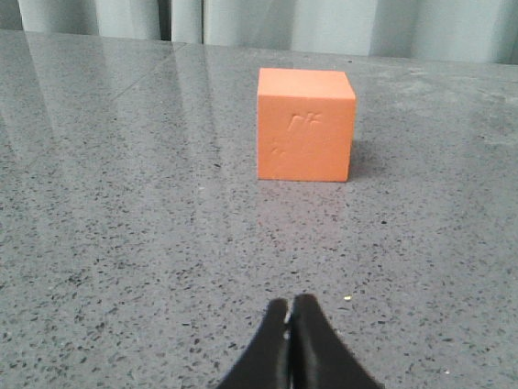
What's the approach distance from the fingertips to the orange cube in millimeters? Answer in a sentence.

To be level with the orange cube, the gripper must still advance 187 millimetres.

Find the gripper displacement, left-right and up-down in the camera view, that aligns it with the orange cube. Measure in millimeters. Answer in a sentence.

Getting the TCP in line with the orange cube takes 5 millimetres right and 20 millimetres up.

